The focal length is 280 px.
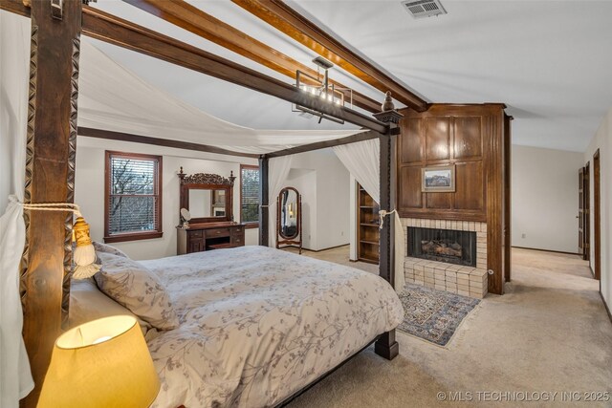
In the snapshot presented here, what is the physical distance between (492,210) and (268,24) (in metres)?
3.53

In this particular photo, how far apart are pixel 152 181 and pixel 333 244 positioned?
4342 mm

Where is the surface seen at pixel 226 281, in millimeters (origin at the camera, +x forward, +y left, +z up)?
(2160, 616, -598)

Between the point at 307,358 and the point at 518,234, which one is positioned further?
the point at 518,234

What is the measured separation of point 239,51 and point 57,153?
6.13 feet

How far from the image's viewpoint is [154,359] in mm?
1216

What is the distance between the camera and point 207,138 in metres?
2.68

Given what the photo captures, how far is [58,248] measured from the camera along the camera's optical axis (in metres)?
0.90

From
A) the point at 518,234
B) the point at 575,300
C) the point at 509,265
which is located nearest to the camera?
the point at 575,300

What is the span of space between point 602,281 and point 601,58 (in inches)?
115

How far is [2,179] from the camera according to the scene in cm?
85

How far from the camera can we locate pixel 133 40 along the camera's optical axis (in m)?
1.17

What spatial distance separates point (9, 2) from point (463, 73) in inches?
124

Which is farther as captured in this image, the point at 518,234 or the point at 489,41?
the point at 518,234

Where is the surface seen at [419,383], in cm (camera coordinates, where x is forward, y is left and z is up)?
(202, -82, -130)

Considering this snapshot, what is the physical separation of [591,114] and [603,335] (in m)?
2.48

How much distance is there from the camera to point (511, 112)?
3.89 metres

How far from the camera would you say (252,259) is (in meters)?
2.84

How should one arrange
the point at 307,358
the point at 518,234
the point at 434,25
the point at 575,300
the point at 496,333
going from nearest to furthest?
the point at 307,358 < the point at 434,25 < the point at 496,333 < the point at 575,300 < the point at 518,234

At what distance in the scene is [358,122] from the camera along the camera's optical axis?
222 centimetres

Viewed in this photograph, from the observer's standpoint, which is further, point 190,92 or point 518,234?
point 518,234

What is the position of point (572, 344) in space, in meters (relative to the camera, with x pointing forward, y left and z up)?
(2.51, -2.39, -1.26)

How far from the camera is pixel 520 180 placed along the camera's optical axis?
6.75 meters
